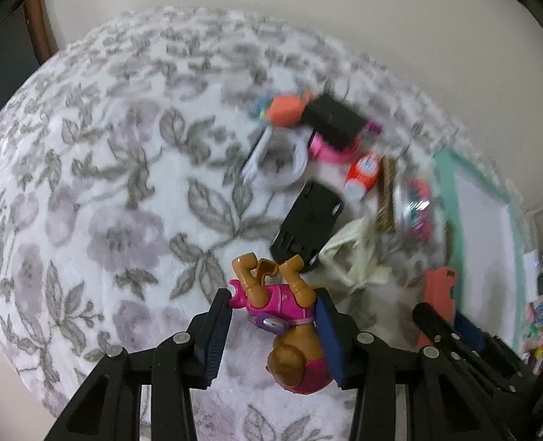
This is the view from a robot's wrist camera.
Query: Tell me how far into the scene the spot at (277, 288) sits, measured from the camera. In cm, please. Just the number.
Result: 10.6
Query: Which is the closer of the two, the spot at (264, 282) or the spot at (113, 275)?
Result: spot at (264, 282)
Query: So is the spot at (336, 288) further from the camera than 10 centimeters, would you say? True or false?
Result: true
